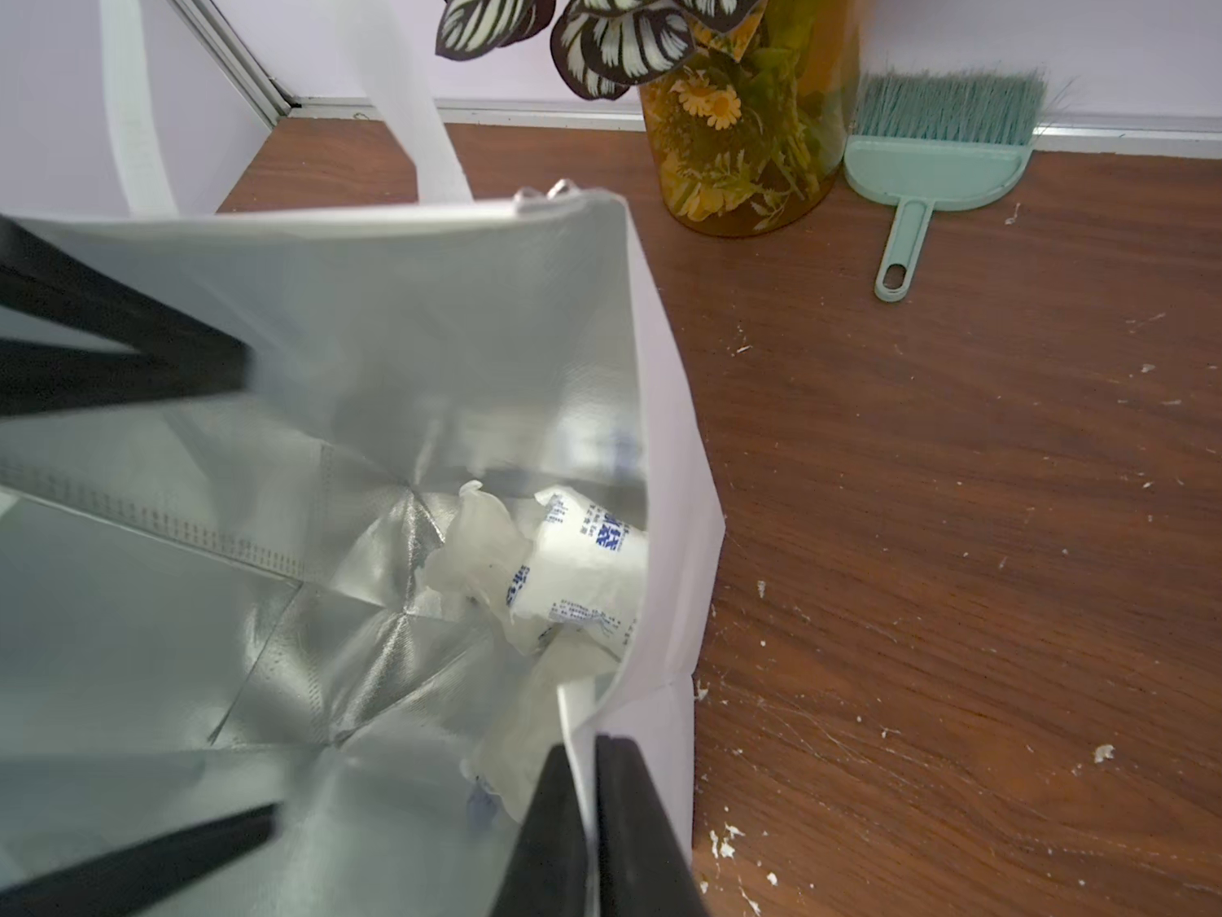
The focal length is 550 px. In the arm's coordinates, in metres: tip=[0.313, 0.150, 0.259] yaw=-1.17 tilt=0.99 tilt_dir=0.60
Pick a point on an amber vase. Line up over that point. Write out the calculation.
Amber vase: pixel (747, 115)
Going straight down, the gripper lands at: (697, 781)
Gap right in the picture: about 0.073 m
Gap up in the picture: about 0.349 m
Picture right, in the arm's axes = (cos(yaw), sin(yaw)) = (cos(-1.17), sin(-1.17)) = (0.390, -0.921)
Picture up, in the arm's axes = (-sin(yaw), cos(yaw)) = (0.921, 0.390)
Move = gap right * picture right + gap up * picture up = 0.073 * (0.390, -0.921) + 0.349 * (0.921, 0.390) = (0.350, 0.069) m
New position = tip + move = (0.313, 0.150) + (0.350, 0.069) = (0.663, 0.219) m
Length of the move = sqrt(0.350^2 + 0.069^2) = 0.357 m
Lined up to begin with (within 0.02 m)? 0.357 >= 0.02, so no
